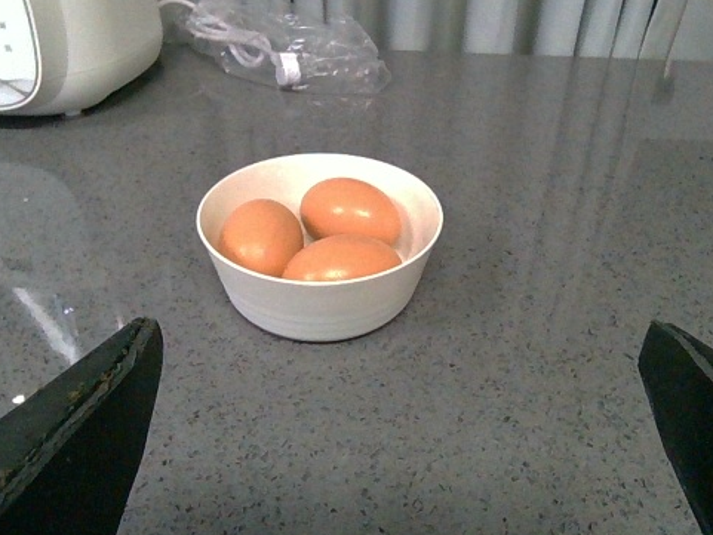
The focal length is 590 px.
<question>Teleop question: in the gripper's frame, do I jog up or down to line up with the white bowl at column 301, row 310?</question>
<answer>down</answer>
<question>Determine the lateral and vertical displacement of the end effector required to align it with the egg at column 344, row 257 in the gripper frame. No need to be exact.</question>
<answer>left by 1 centimetre; down by 8 centimetres</answer>
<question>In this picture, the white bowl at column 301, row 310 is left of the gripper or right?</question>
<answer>left</answer>
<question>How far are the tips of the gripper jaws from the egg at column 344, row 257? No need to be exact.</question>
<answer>16 centimetres</answer>
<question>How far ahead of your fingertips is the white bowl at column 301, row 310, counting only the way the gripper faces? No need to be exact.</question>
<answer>12 centimetres</answer>
